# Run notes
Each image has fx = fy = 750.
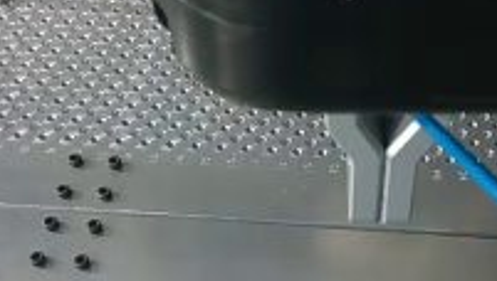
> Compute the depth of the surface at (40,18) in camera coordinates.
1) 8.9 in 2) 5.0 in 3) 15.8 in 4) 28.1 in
4) 28.1 in
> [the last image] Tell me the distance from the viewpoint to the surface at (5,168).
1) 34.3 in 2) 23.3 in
2) 23.3 in
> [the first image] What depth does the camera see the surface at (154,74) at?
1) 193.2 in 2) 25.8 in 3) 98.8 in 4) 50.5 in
2) 25.8 in
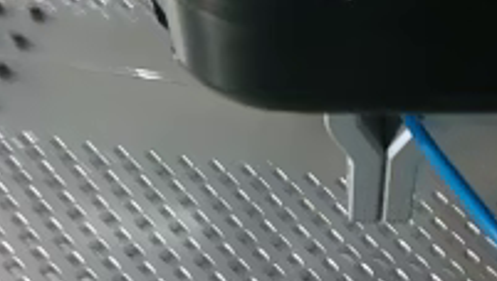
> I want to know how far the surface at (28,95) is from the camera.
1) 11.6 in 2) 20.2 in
2) 20.2 in
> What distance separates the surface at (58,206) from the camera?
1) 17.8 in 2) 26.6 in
1) 17.8 in
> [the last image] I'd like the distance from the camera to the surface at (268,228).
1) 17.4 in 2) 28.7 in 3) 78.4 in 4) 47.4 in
1) 17.4 in
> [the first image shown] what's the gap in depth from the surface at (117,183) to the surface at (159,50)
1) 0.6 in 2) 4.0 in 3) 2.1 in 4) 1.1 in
2) 4.0 in
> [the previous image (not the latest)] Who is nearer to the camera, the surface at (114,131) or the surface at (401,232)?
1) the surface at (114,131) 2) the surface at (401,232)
2) the surface at (401,232)
